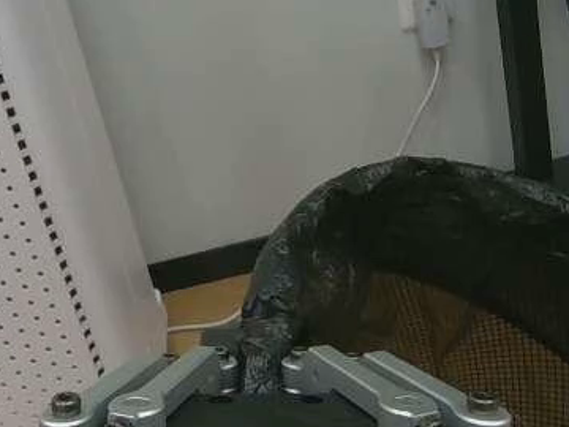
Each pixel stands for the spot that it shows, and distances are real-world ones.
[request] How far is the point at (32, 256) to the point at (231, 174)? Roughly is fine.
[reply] 574 mm
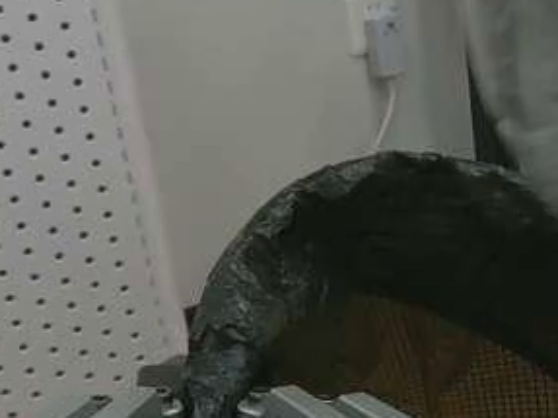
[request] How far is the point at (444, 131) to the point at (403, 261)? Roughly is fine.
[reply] 964 mm
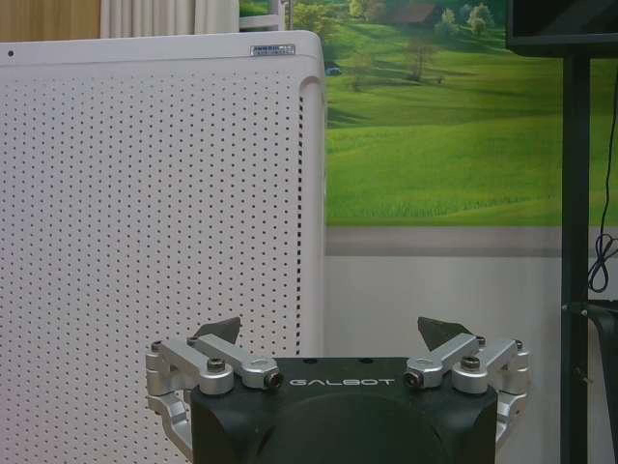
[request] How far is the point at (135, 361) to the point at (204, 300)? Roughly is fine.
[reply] 151 mm
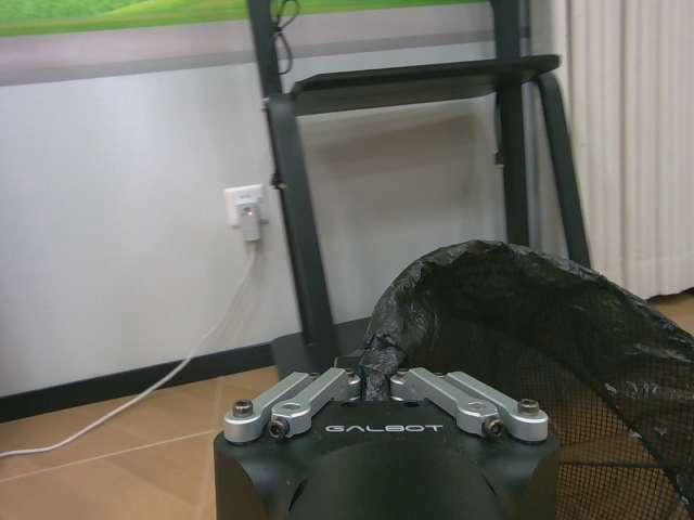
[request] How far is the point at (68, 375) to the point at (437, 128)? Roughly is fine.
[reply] 1029 mm
